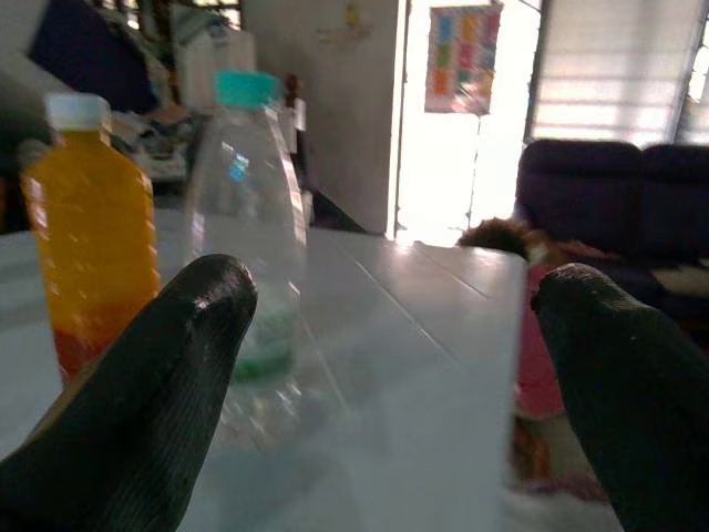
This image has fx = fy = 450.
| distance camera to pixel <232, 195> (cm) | 23.1 |
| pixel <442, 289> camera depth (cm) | 53.2 |
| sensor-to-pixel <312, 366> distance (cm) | 35.4 |
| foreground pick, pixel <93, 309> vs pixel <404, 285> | pixel <93, 309> |
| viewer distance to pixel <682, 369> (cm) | 6.4 |
